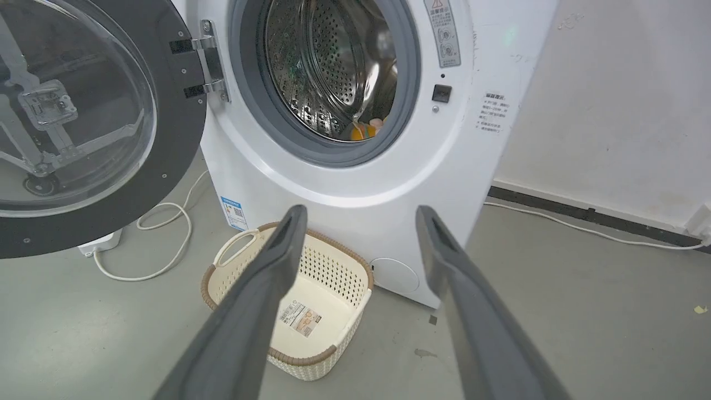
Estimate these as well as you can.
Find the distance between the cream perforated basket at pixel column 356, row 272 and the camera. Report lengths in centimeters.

57.4

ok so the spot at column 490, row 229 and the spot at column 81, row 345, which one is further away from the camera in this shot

spot at column 490, row 229

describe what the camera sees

A gripper with two dark fingers faces a white front-load washing machine with its door open, with a basket on the floor in front of it and cables along the floor.

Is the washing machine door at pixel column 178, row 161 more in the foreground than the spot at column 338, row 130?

yep

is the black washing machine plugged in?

The washing machine is white, not black, and I can't tell if it's plugged in.

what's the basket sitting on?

the grey floor

